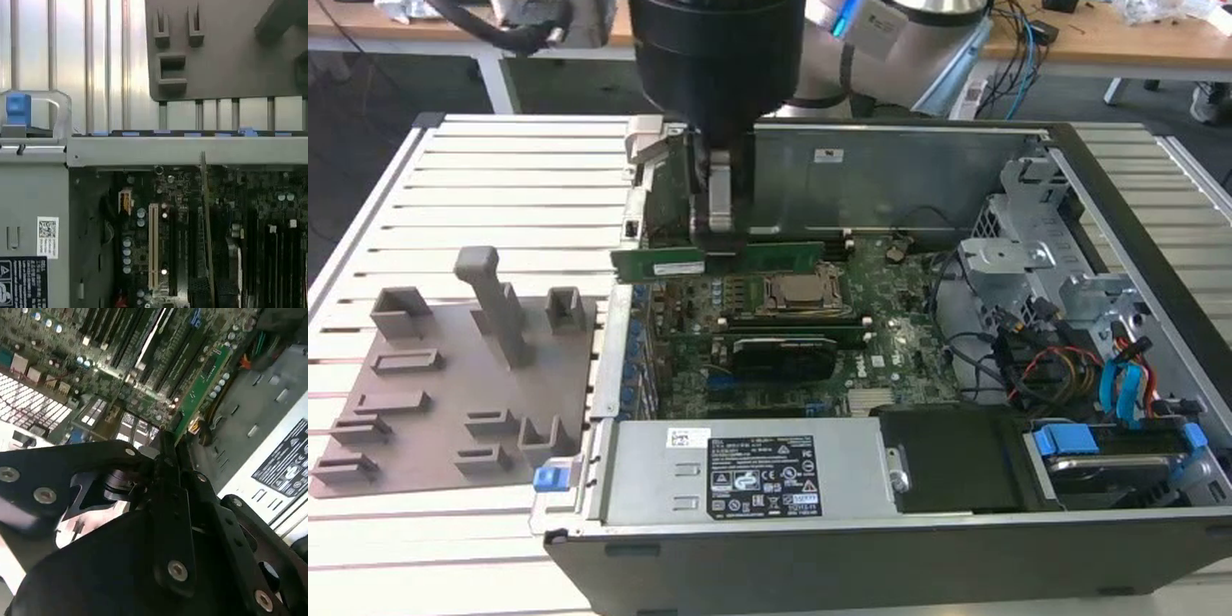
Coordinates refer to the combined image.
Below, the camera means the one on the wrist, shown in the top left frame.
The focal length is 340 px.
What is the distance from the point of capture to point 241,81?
14.35 inches

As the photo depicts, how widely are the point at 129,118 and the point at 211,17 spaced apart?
139mm

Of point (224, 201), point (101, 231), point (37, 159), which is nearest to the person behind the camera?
point (37, 159)

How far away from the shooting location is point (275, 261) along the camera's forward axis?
34.6cm

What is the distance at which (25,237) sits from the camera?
21.5 centimetres

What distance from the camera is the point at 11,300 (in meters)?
0.215

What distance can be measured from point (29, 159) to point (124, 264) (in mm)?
184

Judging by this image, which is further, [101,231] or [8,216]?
[101,231]

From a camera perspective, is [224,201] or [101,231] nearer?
[101,231]

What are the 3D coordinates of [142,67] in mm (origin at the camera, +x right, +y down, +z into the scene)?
(-12, -94, 377)

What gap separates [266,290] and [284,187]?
0.110 metres

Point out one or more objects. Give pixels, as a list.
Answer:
- ram [207,235]

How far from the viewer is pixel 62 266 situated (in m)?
0.214

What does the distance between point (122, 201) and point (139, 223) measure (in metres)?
0.031

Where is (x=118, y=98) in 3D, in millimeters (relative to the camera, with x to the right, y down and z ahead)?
(-38, -60, 379)

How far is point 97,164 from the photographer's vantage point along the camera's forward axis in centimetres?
20.7

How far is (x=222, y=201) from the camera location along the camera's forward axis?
35.1 cm

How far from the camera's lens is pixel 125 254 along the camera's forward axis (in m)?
0.350
